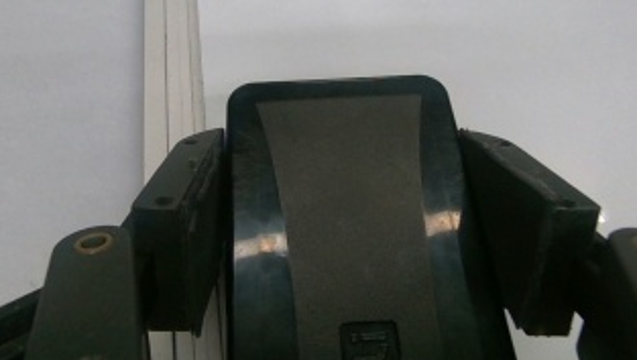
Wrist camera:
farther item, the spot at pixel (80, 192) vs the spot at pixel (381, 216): the spot at pixel (80, 192)
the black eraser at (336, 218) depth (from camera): 8.2 cm
